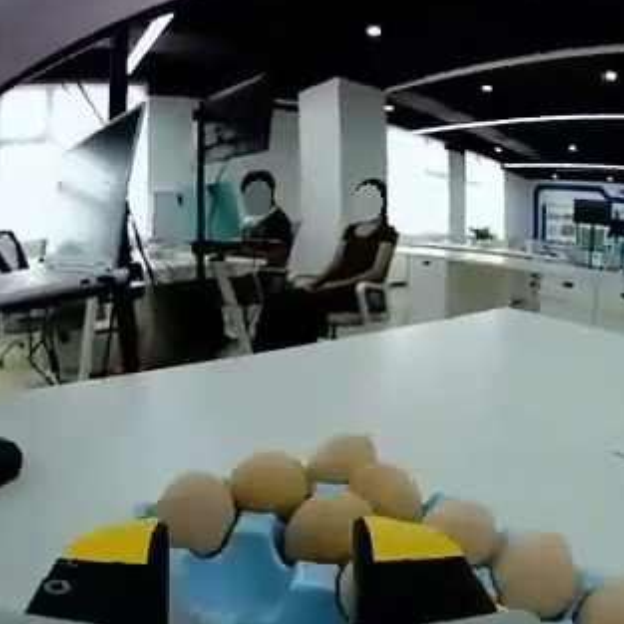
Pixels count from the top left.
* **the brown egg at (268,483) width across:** 0.04 metres.
